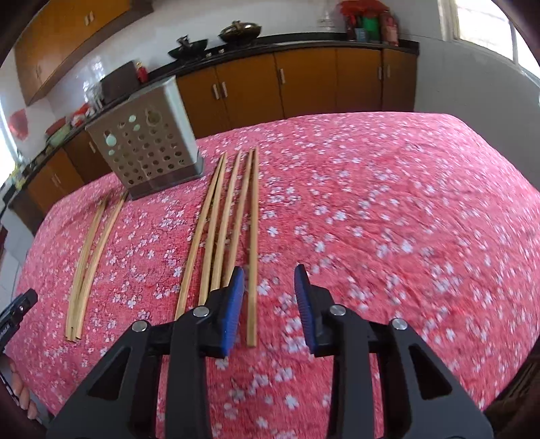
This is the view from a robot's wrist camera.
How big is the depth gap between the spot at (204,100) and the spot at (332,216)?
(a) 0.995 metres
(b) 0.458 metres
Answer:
(a)
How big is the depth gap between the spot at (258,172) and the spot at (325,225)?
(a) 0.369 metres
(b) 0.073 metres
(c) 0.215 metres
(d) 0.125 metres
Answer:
(b)
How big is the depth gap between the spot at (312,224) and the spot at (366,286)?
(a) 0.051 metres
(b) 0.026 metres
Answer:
(a)
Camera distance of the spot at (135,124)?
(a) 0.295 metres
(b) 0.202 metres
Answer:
(b)
